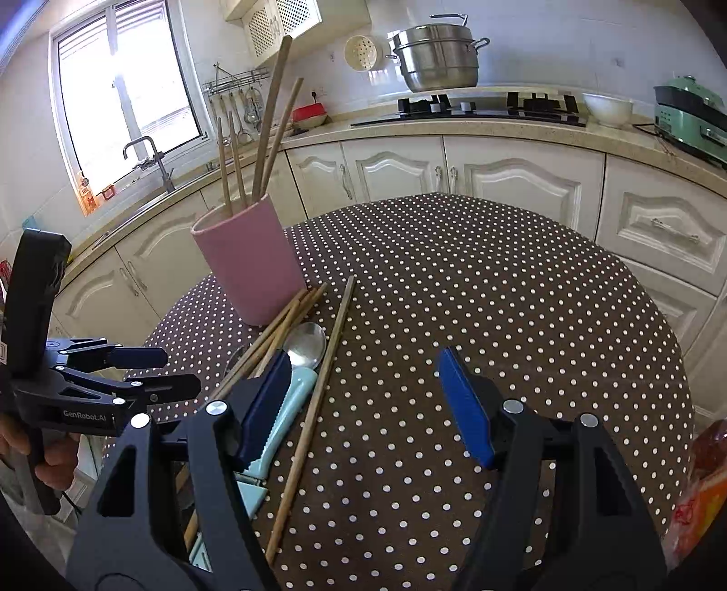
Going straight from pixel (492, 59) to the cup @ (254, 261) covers 112.7 centimeters.
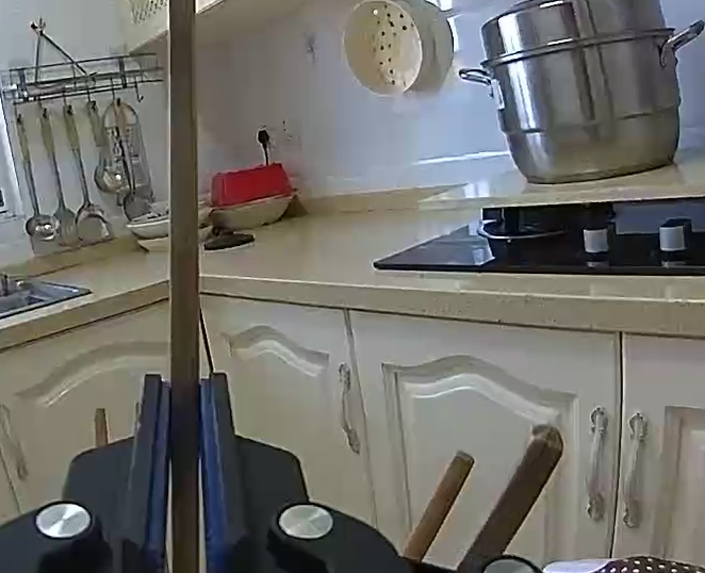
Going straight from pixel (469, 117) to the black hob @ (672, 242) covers 68.1 centimeters.
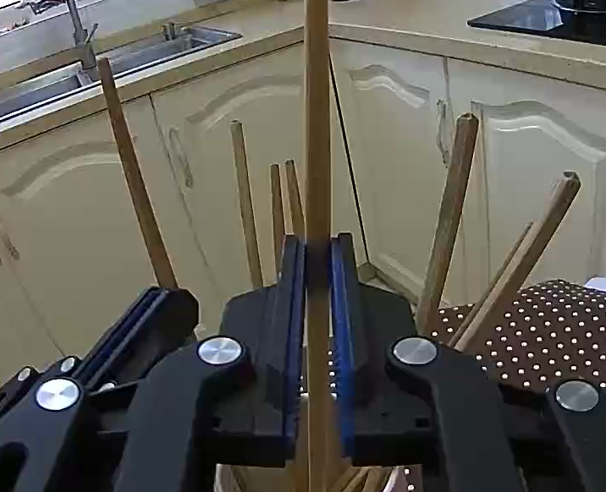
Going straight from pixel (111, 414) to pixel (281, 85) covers 109.1 centimeters.
